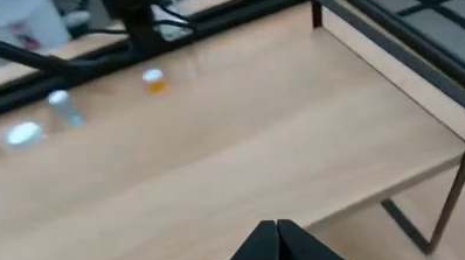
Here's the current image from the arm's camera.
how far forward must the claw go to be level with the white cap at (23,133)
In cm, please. The white cap at (23,133): 35.2 cm.
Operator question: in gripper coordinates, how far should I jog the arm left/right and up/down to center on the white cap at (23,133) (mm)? The gripper should go 273 mm to the left and 66 mm down.
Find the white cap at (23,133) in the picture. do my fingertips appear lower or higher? In the picture, the fingertips appear lower than the white cap at (23,133).
